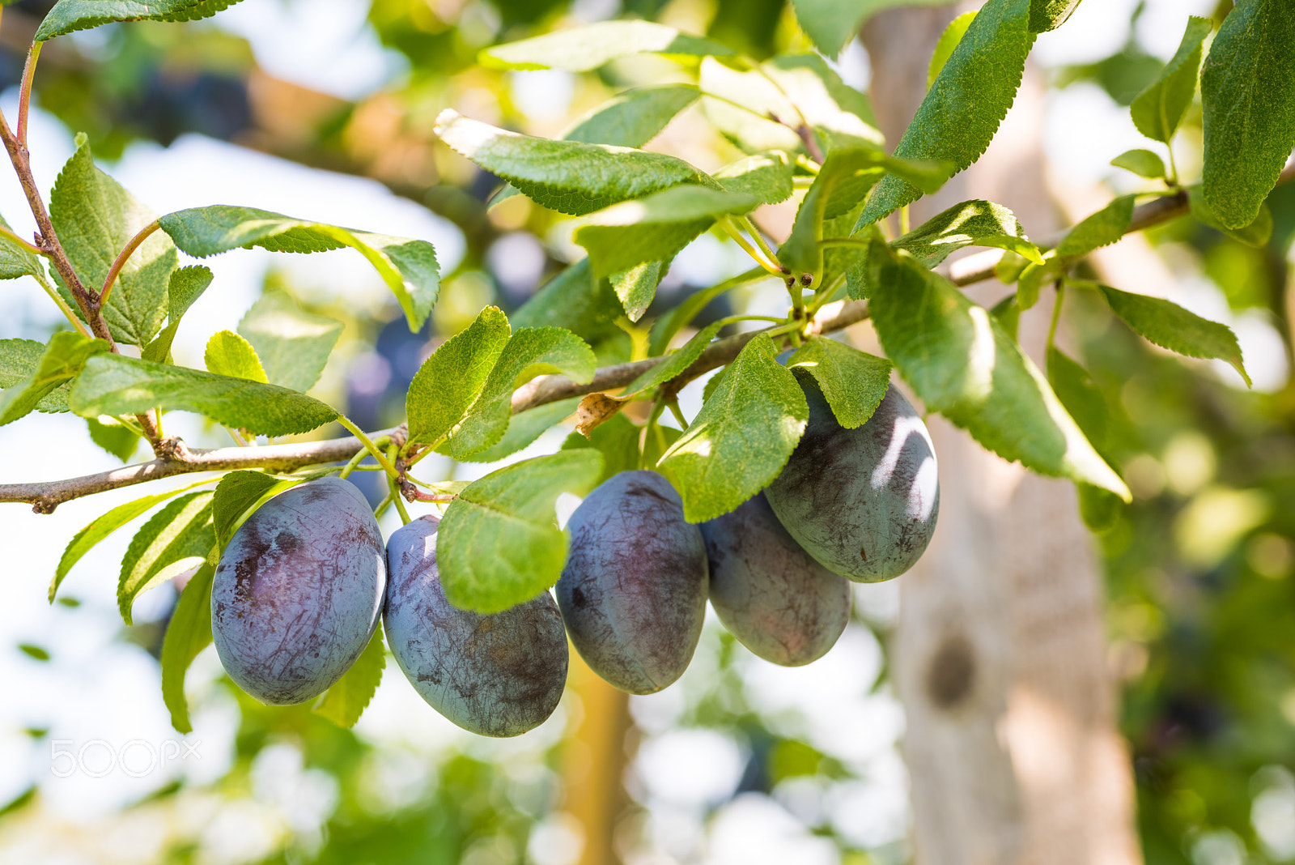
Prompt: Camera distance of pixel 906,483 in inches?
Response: Maybe 10.1 in.

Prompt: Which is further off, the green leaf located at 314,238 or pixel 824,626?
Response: It would be pixel 824,626.

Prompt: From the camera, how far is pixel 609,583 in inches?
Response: It's about 10.3 in away.

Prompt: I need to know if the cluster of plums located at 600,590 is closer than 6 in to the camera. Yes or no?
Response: No

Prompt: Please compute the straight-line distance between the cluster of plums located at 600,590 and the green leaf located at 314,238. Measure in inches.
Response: Best guess: 3.8 in.

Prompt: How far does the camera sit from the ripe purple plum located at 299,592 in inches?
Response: The ripe purple plum located at 299,592 sits about 9.5 in away.

